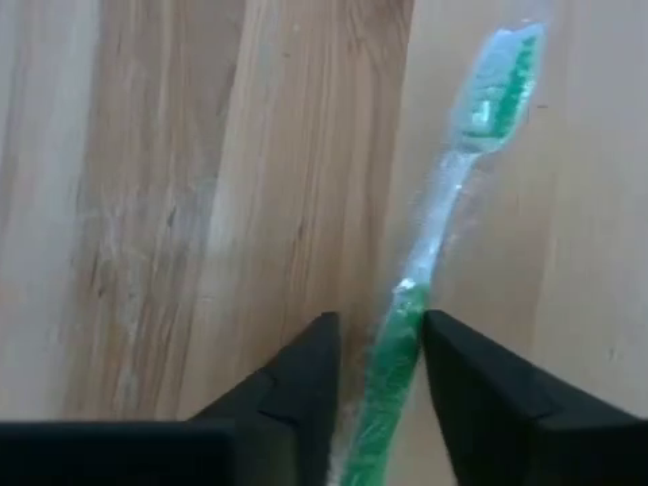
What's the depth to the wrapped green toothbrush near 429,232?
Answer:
About 107 mm
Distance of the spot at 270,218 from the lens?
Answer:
About 108 mm
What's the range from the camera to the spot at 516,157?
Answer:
About 109 mm
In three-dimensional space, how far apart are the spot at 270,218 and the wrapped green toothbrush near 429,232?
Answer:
About 39 mm
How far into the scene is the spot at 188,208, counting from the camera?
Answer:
About 108 mm
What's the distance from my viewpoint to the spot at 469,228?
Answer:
About 107 mm
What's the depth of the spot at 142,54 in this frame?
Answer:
About 109 mm
